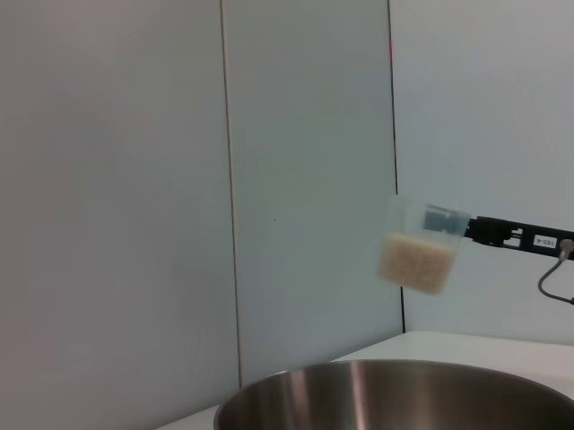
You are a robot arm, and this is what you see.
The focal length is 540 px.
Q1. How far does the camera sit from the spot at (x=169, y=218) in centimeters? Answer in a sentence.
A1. From the lens, the spot at (x=169, y=218) is about 60.0 centimeters away.

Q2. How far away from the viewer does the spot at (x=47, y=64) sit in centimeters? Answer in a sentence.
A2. The camera sees the spot at (x=47, y=64) at a depth of 50.7 centimeters.

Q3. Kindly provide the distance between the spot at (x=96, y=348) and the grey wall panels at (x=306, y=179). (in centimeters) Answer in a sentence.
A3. The vector from the spot at (x=96, y=348) to the grey wall panels at (x=306, y=179) has a length of 37.8 centimeters.

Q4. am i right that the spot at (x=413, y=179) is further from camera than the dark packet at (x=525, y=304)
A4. I'd need a view that shows the dark packet, and this one doesn't.

